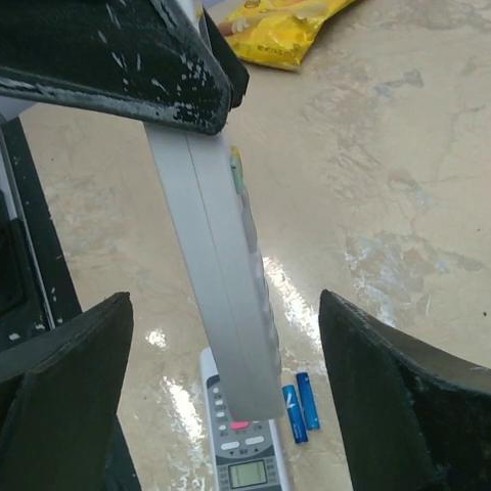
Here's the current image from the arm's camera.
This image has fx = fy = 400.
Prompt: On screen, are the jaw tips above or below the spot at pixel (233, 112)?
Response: below

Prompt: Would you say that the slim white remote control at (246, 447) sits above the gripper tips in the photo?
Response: nope

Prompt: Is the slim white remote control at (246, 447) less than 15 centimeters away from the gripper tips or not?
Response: nope

